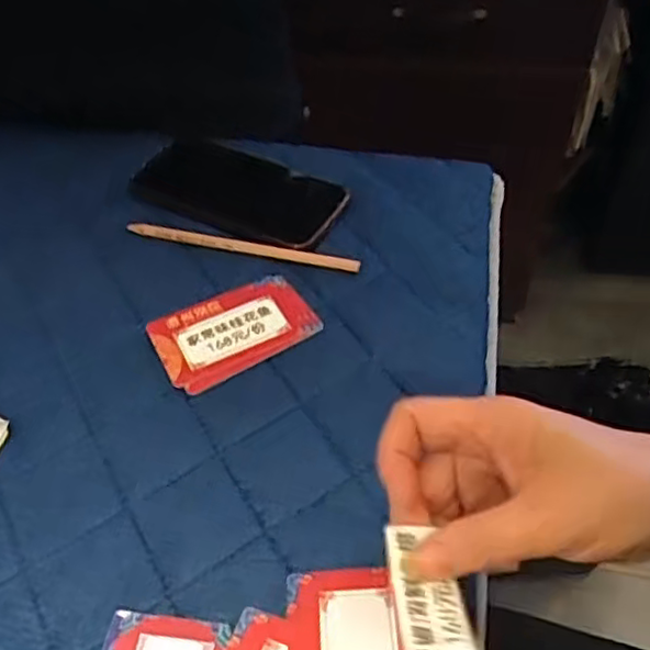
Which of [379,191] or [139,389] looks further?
[379,191]

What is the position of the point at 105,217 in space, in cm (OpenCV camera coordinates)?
(-15.7, -7.7, 50.9)

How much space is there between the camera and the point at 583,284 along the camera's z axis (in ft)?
5.183

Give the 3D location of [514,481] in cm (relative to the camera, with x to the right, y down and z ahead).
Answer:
(7.2, 6.0, 27.0)

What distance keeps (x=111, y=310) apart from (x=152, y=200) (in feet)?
0.325

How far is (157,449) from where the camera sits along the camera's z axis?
37.2cm

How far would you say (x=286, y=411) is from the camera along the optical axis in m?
0.387

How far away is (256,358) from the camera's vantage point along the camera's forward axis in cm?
41.3

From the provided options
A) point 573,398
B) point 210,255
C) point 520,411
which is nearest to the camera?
point 520,411

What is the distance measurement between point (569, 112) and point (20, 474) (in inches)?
44.32

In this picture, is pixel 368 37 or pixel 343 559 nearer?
pixel 343 559

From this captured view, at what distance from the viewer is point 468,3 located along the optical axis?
3.259 feet

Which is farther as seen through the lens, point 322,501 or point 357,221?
point 357,221

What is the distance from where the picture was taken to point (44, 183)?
53.8cm

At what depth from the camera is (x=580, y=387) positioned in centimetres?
100.5

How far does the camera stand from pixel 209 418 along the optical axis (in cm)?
38.4

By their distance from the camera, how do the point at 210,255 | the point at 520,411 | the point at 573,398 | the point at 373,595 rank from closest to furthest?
1. the point at 520,411
2. the point at 373,595
3. the point at 210,255
4. the point at 573,398

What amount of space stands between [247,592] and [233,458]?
0.073 metres

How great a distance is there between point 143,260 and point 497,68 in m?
0.840

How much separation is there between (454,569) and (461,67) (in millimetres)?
1012

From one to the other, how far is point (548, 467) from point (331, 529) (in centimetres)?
11.5

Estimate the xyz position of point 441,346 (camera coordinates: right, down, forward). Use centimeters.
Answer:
(6.9, 1.3, 42.0)

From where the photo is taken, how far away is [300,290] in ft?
1.467
